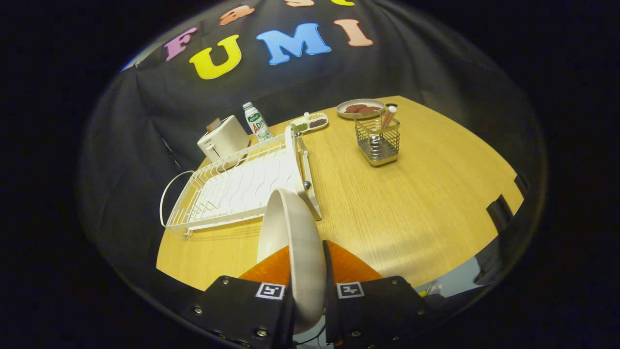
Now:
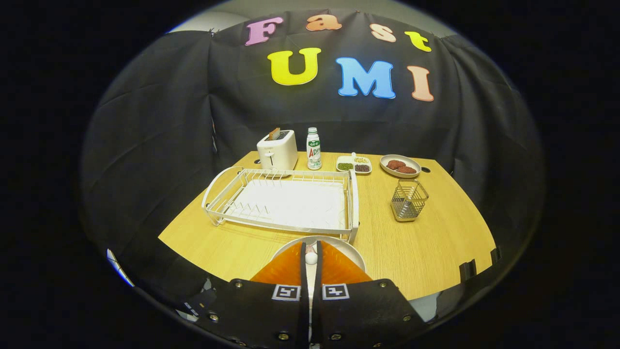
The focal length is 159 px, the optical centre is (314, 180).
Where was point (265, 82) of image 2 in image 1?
[195, 84]
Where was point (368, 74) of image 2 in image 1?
[294, 38]
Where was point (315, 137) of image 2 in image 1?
[252, 111]
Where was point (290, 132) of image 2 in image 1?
[230, 117]
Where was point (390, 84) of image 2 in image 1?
[321, 40]
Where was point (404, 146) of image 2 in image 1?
[361, 92]
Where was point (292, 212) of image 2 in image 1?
[248, 197]
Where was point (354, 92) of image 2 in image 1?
[286, 57]
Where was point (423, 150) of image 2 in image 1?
[383, 91]
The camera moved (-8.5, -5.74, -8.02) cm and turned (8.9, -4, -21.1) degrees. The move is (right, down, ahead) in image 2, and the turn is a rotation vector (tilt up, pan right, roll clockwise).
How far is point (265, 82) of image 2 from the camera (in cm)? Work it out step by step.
In image 1: (195, 84)
Lens distortion: too large to triangulate
Depth ≈ 73.0 cm
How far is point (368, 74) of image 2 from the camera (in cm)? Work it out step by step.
In image 1: (294, 38)
Lens distortion: too large to triangulate
Depth ≈ 67.6 cm
